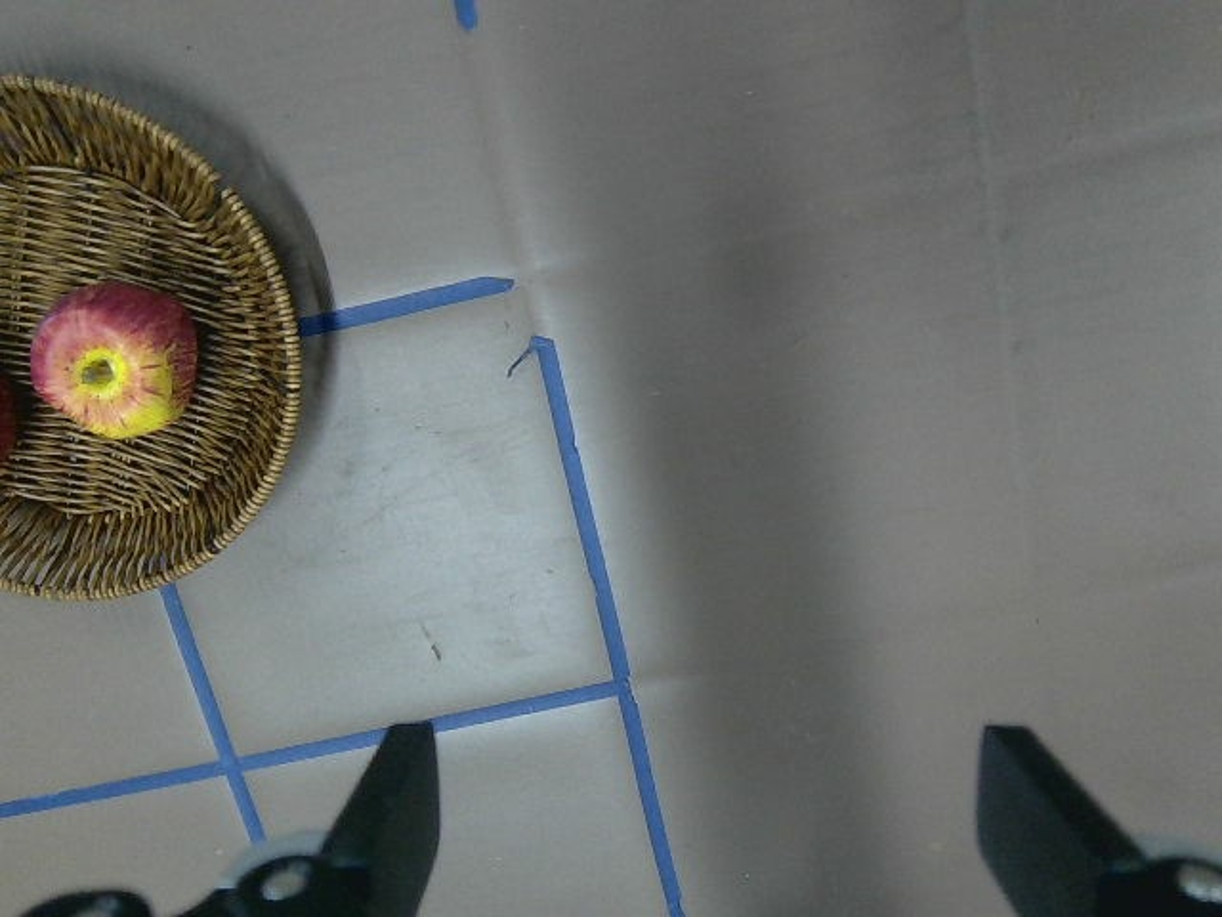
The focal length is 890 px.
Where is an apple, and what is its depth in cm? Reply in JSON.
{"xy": [111, 352], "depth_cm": 39.2}
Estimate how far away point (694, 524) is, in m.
0.484
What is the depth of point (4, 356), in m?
0.458
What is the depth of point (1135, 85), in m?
0.436
